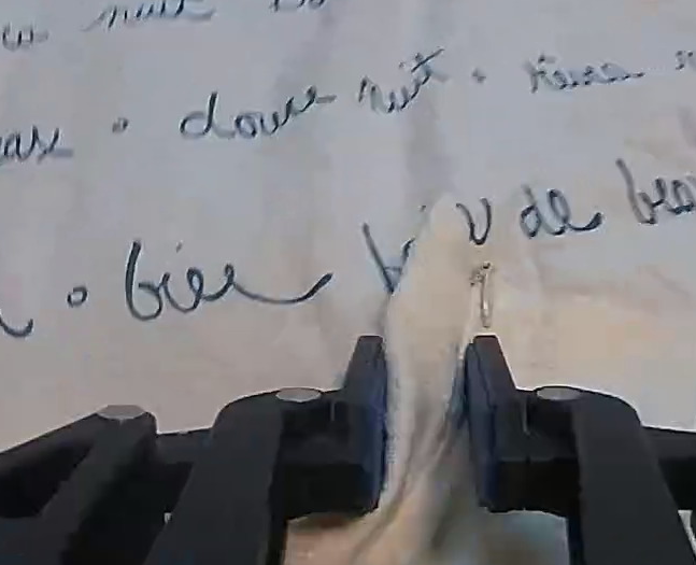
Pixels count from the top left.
How far away from the viewer does the spot at (584, 447) sit (centimeters)?
Approximately 8.7 centimetres.
How far off is the spot at (558, 458) from the spot at (454, 202) (centimeters)?
Close to 12.1 centimetres.
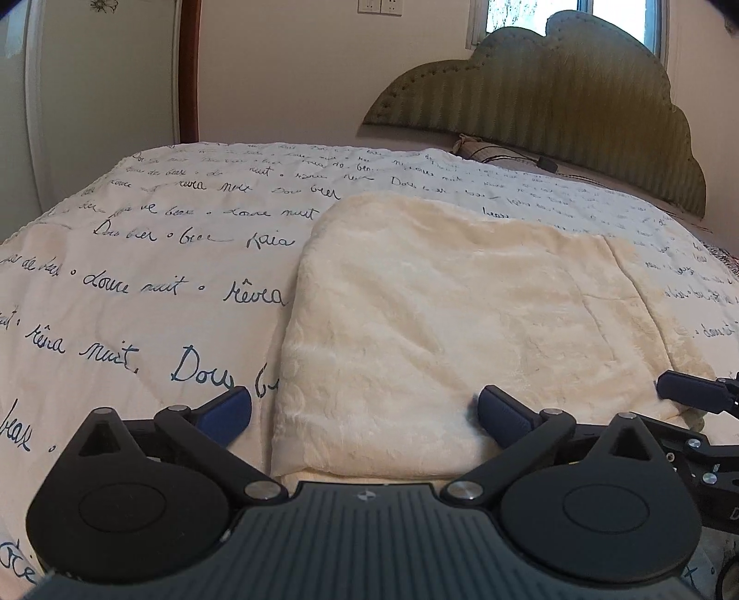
How far away from the viewer does the spot at (298, 297) sit (centimeters)?
Approximately 16.4 centimetres.
How far off is the spot at (298, 297) from the spot at (378, 36) (centimeters)?
Close to 139.5 centimetres.
